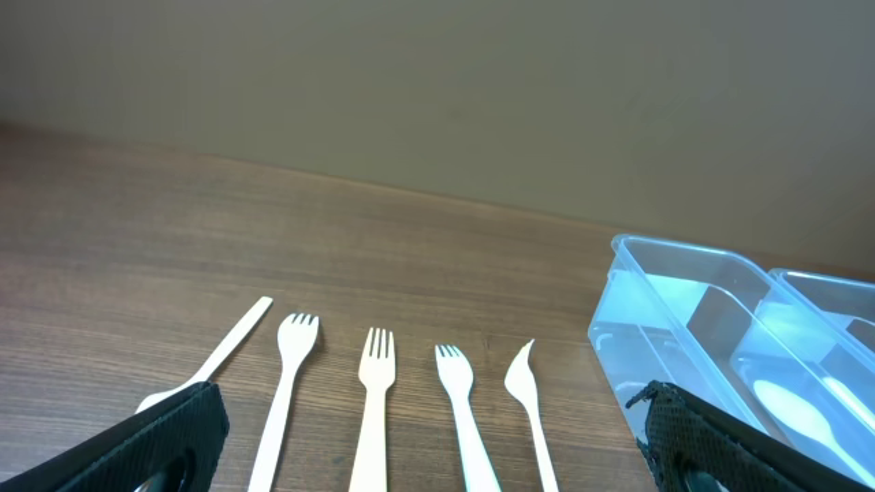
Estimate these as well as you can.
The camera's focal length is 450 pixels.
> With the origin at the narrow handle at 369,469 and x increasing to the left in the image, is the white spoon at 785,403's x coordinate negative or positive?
negative
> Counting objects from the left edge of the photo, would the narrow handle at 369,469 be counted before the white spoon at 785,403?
yes
